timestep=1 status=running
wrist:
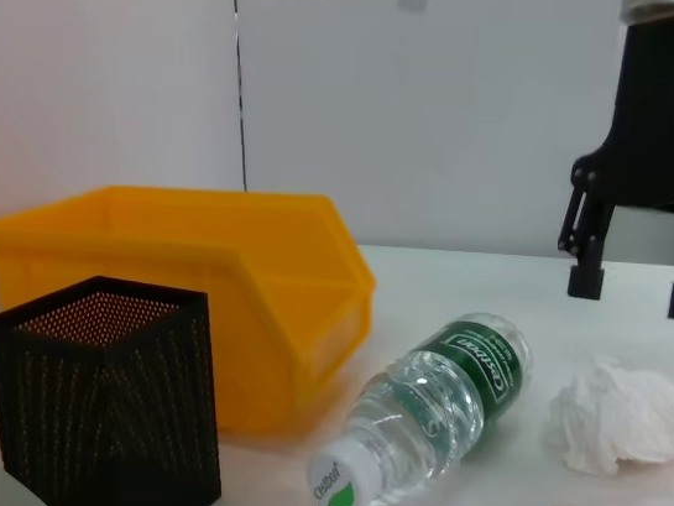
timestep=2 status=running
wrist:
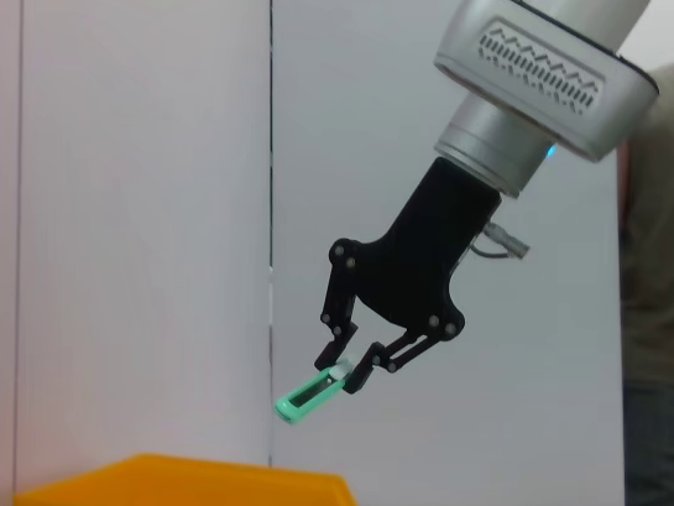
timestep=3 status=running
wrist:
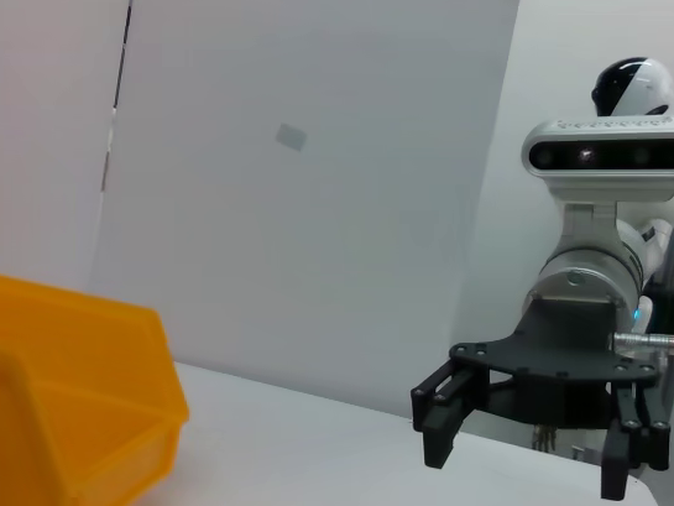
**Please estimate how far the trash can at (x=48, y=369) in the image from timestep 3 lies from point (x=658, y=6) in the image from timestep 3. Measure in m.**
2.488

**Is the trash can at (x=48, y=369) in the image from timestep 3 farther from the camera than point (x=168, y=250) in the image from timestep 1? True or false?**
true

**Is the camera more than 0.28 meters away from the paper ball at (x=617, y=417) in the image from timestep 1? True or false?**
true

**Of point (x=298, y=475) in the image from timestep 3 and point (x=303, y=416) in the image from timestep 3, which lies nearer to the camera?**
point (x=298, y=475) in the image from timestep 3

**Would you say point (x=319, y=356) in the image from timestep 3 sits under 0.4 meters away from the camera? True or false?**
false

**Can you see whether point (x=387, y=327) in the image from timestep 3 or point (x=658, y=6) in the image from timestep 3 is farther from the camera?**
point (x=658, y=6) in the image from timestep 3

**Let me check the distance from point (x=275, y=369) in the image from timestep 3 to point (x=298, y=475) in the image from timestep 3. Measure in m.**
0.243

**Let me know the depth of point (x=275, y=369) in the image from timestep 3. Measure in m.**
0.801

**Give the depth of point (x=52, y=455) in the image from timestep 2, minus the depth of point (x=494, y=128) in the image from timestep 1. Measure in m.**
-0.194

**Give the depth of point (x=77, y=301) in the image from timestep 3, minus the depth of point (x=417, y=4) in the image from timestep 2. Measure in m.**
-0.415

